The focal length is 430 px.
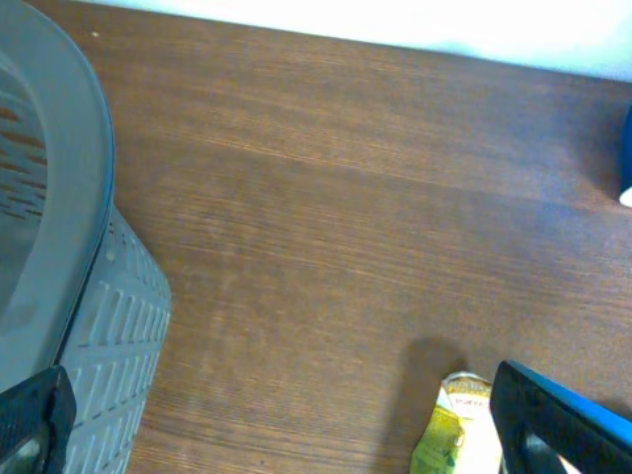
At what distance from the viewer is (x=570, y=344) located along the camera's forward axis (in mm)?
396

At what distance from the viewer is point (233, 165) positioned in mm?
422

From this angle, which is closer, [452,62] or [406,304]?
[406,304]

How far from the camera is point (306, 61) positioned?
1.501 ft

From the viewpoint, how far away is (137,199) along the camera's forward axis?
1.337 ft

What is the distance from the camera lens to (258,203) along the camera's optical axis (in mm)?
414

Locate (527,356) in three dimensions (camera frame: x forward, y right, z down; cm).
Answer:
(39.1, 18.7, 10.6)

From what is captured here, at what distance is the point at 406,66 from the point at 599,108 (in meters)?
0.20

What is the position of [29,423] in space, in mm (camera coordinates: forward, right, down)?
(76, -54, 35)

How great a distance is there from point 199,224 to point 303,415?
0.20m

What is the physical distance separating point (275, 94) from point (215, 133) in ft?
0.25

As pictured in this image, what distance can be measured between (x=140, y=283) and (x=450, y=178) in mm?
310

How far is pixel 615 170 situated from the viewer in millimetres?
443

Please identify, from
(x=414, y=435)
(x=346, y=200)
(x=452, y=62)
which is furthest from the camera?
(x=452, y=62)

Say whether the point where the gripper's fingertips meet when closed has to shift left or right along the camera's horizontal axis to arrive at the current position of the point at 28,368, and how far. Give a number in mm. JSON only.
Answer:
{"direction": "left", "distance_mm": 71}

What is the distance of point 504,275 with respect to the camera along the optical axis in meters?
0.41

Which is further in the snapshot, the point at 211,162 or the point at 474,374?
the point at 211,162

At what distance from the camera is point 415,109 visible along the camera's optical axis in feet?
1.47

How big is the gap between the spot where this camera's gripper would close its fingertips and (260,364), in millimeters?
294

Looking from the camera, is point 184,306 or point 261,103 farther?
point 261,103

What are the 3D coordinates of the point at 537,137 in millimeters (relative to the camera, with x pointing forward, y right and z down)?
(448, 224, -101)

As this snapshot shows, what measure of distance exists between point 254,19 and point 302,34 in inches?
2.14

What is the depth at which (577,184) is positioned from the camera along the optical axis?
0.44 metres

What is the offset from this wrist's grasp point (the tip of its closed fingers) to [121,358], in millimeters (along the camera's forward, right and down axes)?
(150, -108, 38)

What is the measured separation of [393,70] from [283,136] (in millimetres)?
139

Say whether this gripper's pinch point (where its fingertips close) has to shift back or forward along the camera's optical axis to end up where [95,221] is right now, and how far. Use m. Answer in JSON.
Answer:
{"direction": "forward", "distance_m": 0.027}

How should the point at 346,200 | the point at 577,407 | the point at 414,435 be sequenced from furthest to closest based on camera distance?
1. the point at 346,200
2. the point at 414,435
3. the point at 577,407
